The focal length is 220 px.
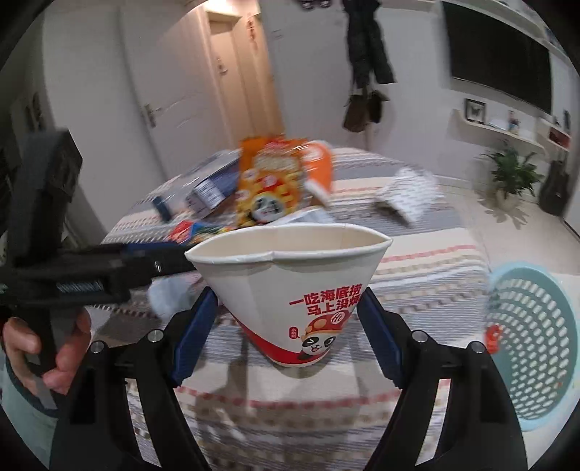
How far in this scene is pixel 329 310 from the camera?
0.320 ft

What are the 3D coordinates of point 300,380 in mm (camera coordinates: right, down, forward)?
(8, 104, 136)

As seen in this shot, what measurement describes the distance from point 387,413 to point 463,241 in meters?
0.20

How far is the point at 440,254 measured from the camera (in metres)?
0.19

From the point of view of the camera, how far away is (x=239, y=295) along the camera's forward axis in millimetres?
93

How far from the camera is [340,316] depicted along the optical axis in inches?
4.06

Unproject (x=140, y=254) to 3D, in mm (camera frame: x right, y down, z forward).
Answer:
(-85, 11, 108)

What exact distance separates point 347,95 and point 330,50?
1.275 feet

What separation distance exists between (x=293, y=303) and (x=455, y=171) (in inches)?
78.23

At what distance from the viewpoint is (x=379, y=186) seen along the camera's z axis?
0.972 ft

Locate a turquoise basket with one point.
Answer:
(536, 326)

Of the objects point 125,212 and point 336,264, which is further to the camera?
point 125,212

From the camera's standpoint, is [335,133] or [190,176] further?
[335,133]

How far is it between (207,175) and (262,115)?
3365mm

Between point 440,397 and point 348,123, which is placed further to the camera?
point 348,123

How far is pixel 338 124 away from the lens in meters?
1.59

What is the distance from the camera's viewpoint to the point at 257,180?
245 mm

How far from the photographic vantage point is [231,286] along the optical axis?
0.09 m
